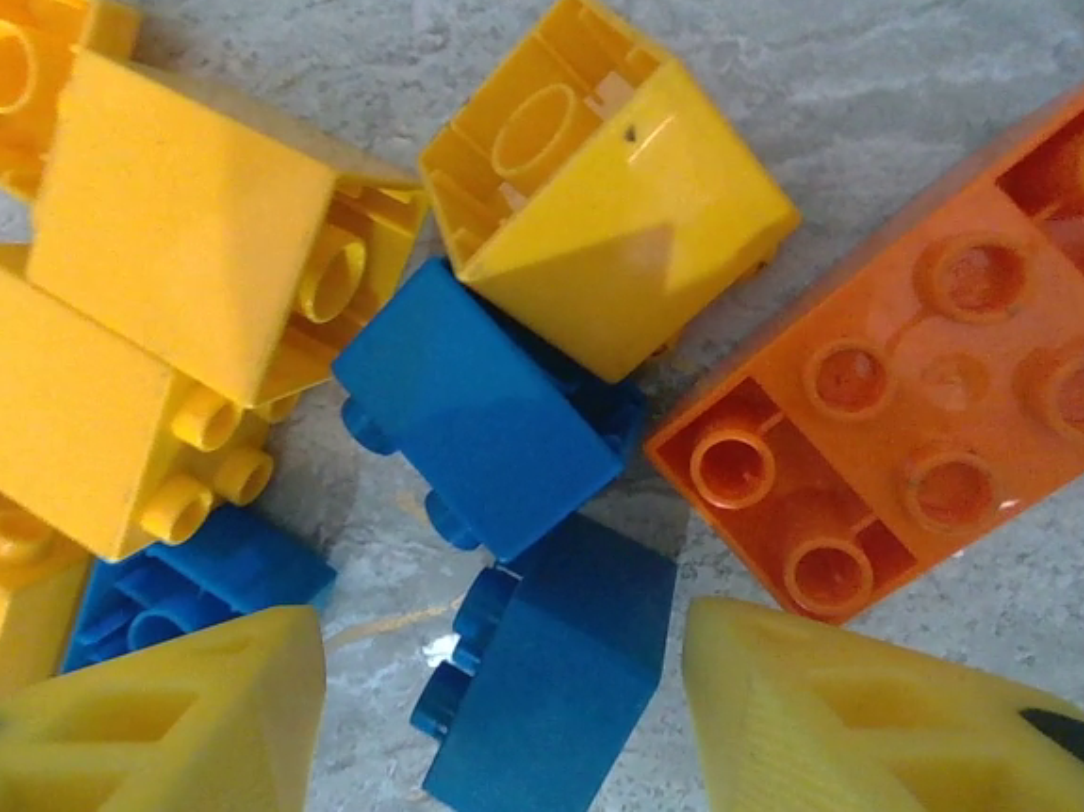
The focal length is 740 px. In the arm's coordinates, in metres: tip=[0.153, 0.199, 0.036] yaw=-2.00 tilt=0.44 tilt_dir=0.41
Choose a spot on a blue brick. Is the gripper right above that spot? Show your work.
Blue brick: at (551, 681)
Going straight down, the gripper lands at: (504, 639)
Gap right in the image ≈ 0.007 m
Gap up in the image ≈ -0.002 m
Image right, in the arm's axes = (cos(yaw), sin(yaw)) = (cos(-2.00), sin(-2.00)) = (-0.416, -0.909)
Image up, in the arm's axes = (-sin(yaw), cos(yaw)) = (0.909, -0.416)
Move = gap right * image right + gap up * image up = 0.007 * (-0.416, -0.909) + (-0.002) * (0.909, -0.416) = (-0.005, -0.006) m
New position = tip + move = (0.153, 0.199) + (-0.005, -0.006) = (0.148, 0.193) m
Length of the move = sqrt((-0.005)^2 + (-0.006)^2) = 0.008 m
Lined up (within 0.02 m)? 0.008 < 0.02, so yes
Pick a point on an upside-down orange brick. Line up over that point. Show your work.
Upside-down orange brick: at (909, 398)
Going straight down, the gripper lands at: (504, 639)
Gap right in the image ≈ 0.045 m
Gap up in the image ≈ 0.032 m
Image right, in the arm's axes = (cos(yaw), sin(yaw)) = (cos(-2.00), sin(-2.00)) = (-0.416, -0.909)
Image up, in the arm's axes = (-sin(yaw), cos(yaw)) = (0.909, -0.416)
Move = gap right * image right + gap up * image up = 0.045 * (-0.416, -0.909) + 0.032 * (0.909, -0.416) = (0.010, -0.054) m
New position = tip + move = (0.153, 0.199) + (0.010, -0.054) = (0.163, 0.145) m
Length of the move = sqrt(0.010^2 + (-0.054)^2) = 0.055 m
Lined up before the move (within 0.02 m)? 0.055 >= 0.02, so no
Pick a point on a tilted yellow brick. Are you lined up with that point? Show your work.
Tilted yellow brick: at (617, 210)
Going straight down, the gripper lands at: (504, 639)
Gap right in the image ≈ 0.014 m
Gap up in the image ≈ 0.053 m
Image right, in the arm's axes = (cos(yaw), sin(yaw)) = (cos(-2.00), sin(-2.00)) = (-0.416, -0.909)
Image up, in the arm's axes = (-sin(yaw), cos(yaw)) = (0.909, -0.416)
Move = gap right * image right + gap up * image up = 0.014 * (-0.416, -0.909) + 0.053 * (0.909, -0.416) = (0.042, -0.035) m
New position = tip + move = (0.153, 0.199) + (0.042, -0.035) = (0.195, 0.164) m
Length of the move = sqrt(0.042^2 + (-0.035)^2) = 0.055 m
Lined up (within 0.02 m)? 0.055 >= 0.02, so no
